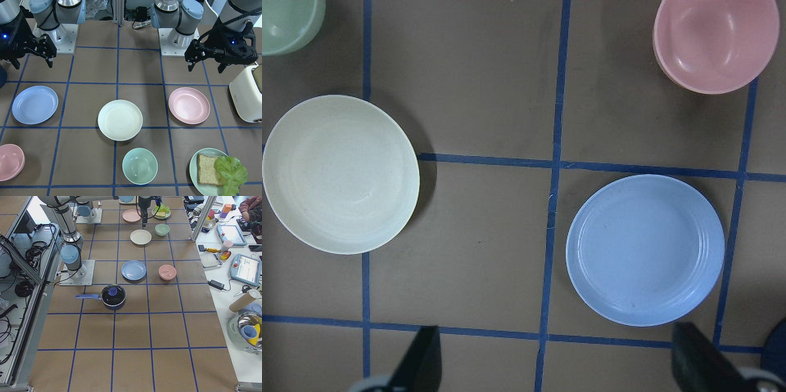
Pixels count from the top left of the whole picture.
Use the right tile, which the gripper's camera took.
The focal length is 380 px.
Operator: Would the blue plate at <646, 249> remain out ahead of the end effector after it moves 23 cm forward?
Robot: yes
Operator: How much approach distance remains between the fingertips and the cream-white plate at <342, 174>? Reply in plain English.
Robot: Along the tool axis, the cream-white plate at <342, 174> sits beyond the tool tip by 33.1 cm.
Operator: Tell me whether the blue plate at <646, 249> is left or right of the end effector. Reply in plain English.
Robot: To line up with the blue plate at <646, 249>, the gripper must shift right.
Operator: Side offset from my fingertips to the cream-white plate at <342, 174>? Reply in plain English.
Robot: The side offset from the fingertips to the cream-white plate at <342, 174> works out to 25.1 cm to the left.
